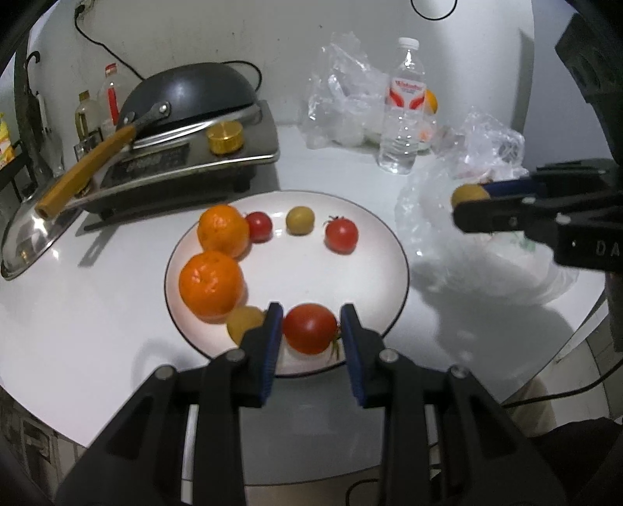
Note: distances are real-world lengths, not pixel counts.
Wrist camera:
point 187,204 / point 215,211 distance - 0.138 m.
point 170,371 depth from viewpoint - 0.064 m.
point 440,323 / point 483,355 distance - 0.046 m.
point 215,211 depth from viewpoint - 0.171 m.
